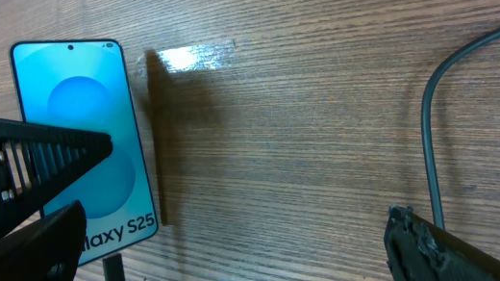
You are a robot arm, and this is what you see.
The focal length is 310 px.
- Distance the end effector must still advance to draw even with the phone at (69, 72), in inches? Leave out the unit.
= 4.6
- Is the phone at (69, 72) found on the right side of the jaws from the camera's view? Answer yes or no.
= no
